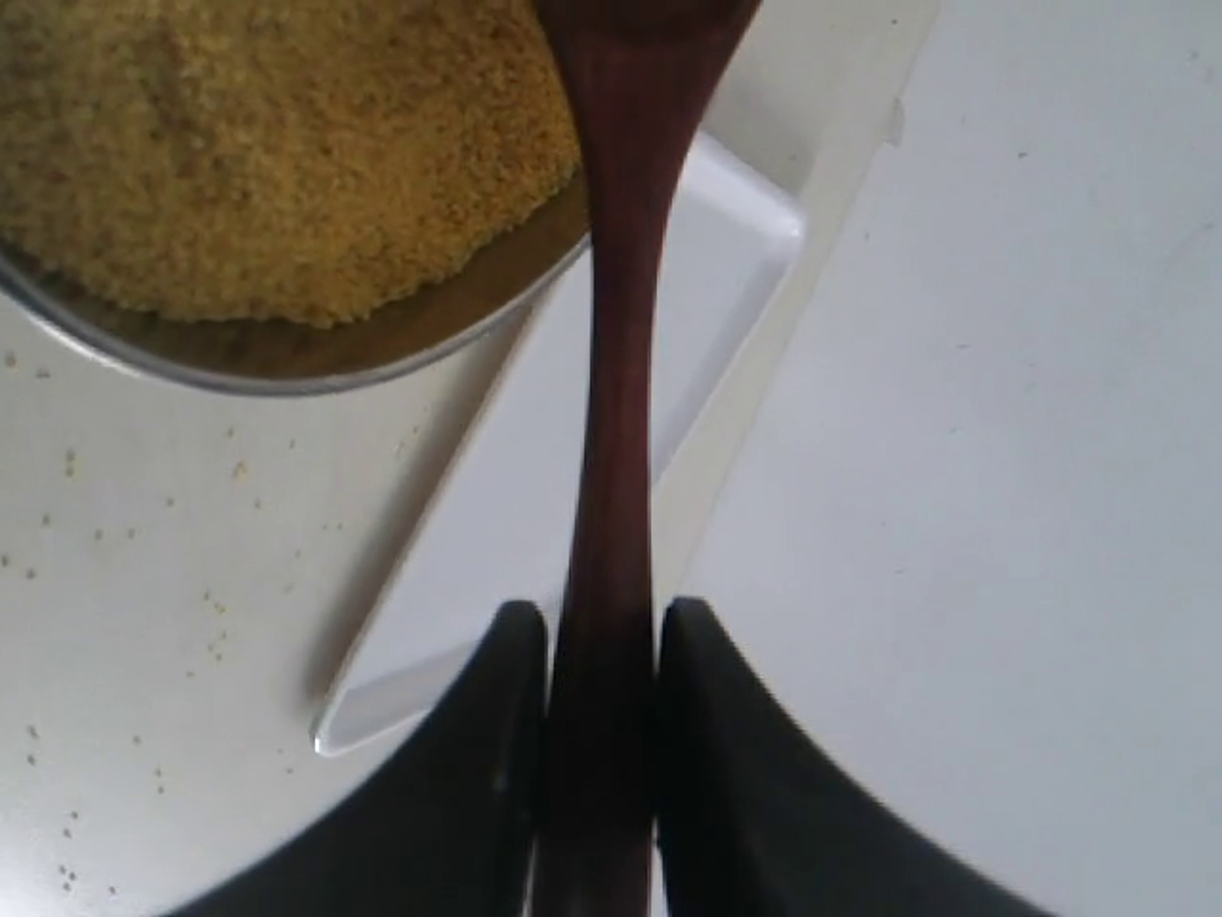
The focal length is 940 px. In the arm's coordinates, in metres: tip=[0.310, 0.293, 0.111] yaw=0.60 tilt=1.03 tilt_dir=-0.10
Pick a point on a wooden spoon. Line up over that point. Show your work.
Wooden spoon: pixel (642, 62)
Spot straight below the gripper: (48, 237)
Gap right in the image ≈ 0.040 m
Gap up in the image ≈ 0.055 m
Image right, in the arm's axes = (cos(yaw), sin(yaw)) = (cos(0.60), sin(0.60)) = (0.825, 0.565)
Image up, in the arm's axes = (-sin(yaw), cos(yaw)) = (-0.565, 0.825)
Move = gap right · image right + gap up · image up = 0.040 · (0.825, 0.565) + 0.055 · (-0.565, 0.825) = (0.002, 0.068) m
New position = tip + move = (0.310, 0.293) + (0.002, 0.068) = (0.312, 0.361) m
Distance to move = √(0.002² + 0.068²) = 0.068 m
Lined up before moving (within 0.02 m)? 0.068 ≥ 0.02, so no
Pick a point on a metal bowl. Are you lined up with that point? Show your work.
Metal bowl: pixel (235, 358)
Spot straight below the gripper: (48, 237)
Gap right in the image ≈ -0.003 m
Gap up in the image ≈ 0.018 m, after correcting for the viewing angle (in raw pixels, the point is below the landing spot)
Image right, in the arm's axes = (cos(yaw), sin(yaw)) = (cos(0.60), sin(0.60)) = (0.825, 0.565)
Image up, in the arm's axes = (-sin(yaw), cos(yaw)) = (-0.565, 0.825)
Move = gap right · image right + gap up · image up = -0.003 · (0.825, 0.565) + 0.018 · (-0.565, 0.825) = (-0.013, 0.013) m
New position = tip + move = (0.310, 0.293) + (-0.013, 0.013) = (0.297, 0.306) m
Distance to move = √((-0.013)² + 0.013²) = 0.018 m
Lined up (within 0.02 m)? 0.018 < 0.02, so yes
